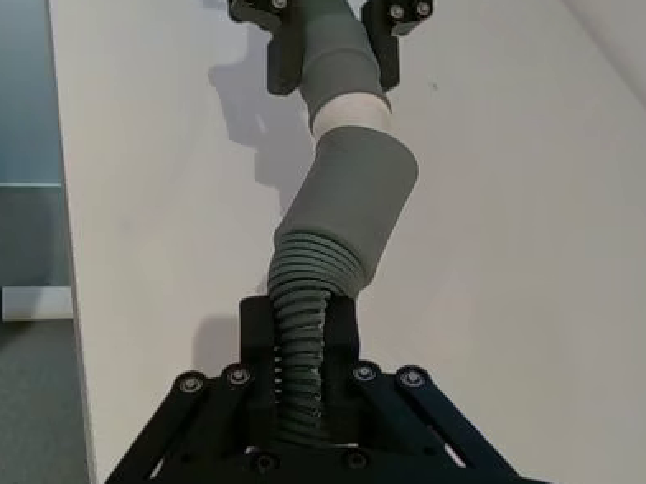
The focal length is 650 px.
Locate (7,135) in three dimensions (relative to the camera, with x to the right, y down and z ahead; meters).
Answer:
(-0.666, -0.225, 1.312)

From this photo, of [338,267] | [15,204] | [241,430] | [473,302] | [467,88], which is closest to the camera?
[241,430]

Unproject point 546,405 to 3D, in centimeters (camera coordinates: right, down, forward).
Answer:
(11.4, 8.4, 34.3)

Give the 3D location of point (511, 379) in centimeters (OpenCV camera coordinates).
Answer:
(9.8, 7.2, 34.6)

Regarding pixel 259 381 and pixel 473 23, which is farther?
pixel 473 23

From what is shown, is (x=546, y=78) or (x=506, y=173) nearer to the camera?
(x=506, y=173)

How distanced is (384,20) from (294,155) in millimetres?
170

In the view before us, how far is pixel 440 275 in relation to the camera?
37.4 centimetres

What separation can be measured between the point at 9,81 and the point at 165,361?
1121 millimetres

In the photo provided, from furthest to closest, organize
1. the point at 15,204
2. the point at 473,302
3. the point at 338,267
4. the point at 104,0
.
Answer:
the point at 15,204, the point at 104,0, the point at 473,302, the point at 338,267

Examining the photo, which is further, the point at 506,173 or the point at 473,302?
the point at 506,173

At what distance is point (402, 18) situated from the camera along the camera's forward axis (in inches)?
9.01

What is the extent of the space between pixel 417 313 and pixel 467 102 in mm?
195

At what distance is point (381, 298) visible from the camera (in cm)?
35.3

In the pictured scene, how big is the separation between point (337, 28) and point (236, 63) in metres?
0.22

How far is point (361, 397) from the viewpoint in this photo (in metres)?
0.15

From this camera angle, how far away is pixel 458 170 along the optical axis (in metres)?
0.43

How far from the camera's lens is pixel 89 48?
39.7 cm

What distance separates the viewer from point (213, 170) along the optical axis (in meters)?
0.37

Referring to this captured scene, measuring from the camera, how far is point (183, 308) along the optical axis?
0.31 metres

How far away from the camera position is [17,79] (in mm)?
1208

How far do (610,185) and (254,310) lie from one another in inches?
14.89
